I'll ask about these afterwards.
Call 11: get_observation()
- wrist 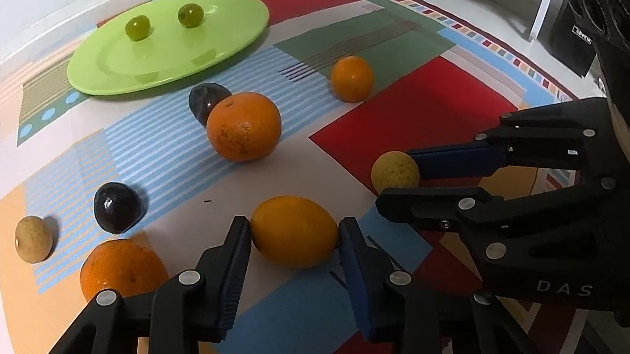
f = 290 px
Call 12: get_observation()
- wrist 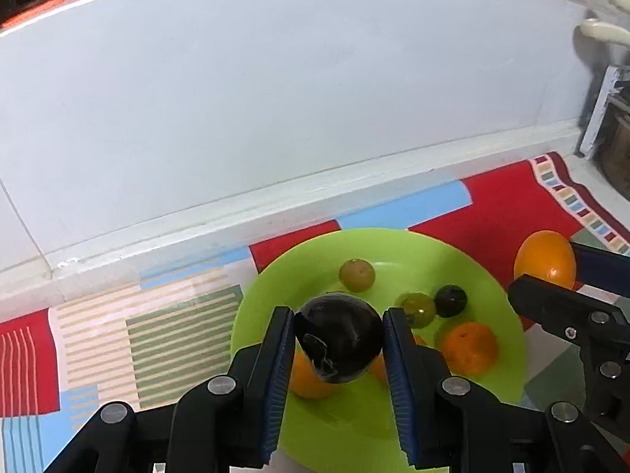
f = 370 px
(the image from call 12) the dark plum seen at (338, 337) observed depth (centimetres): 10
